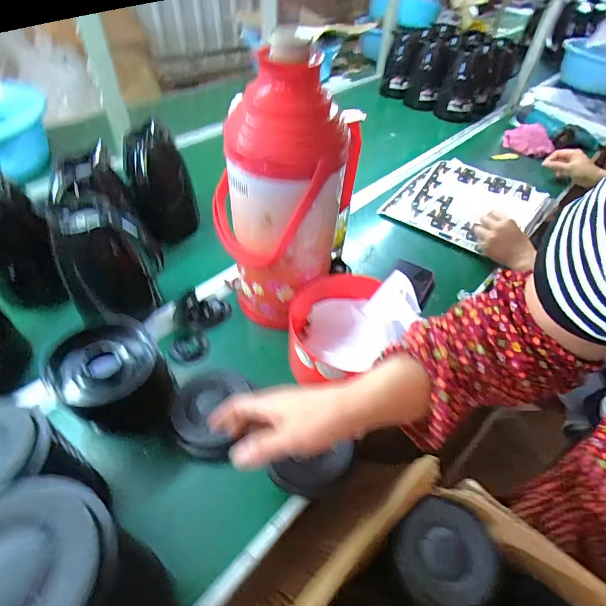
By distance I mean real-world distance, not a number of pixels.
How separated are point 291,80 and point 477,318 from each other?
297mm

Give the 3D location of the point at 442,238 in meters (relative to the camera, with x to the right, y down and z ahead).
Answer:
(0.310, -0.144, 0.815)

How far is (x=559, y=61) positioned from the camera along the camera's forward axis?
1687 millimetres

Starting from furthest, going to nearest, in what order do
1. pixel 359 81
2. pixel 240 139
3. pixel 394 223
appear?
pixel 359 81 > pixel 394 223 > pixel 240 139

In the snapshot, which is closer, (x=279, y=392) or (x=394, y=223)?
(x=279, y=392)

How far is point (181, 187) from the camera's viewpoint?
2.365ft

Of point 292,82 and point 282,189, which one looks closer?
point 292,82

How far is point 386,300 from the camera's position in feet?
1.764

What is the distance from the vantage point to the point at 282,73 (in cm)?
36.8

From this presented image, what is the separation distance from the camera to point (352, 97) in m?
1.627

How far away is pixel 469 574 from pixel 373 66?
1.933 meters

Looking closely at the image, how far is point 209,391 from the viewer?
0.521 metres

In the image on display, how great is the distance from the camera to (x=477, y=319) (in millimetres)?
350

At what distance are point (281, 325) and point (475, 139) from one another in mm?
1065

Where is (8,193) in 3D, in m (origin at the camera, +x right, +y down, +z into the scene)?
(-0.444, -0.165, 0.555)

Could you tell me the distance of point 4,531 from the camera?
25.4 centimetres

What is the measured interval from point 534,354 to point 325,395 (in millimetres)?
198

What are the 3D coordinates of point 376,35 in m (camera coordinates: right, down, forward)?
(0.373, -1.348, 1.857)

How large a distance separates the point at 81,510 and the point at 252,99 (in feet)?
1.320

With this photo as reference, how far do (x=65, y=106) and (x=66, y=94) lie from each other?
0.070 metres

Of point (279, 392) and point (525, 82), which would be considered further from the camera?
point (525, 82)

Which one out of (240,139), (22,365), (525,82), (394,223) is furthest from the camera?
(525,82)

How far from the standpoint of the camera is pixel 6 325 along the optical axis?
53.1cm
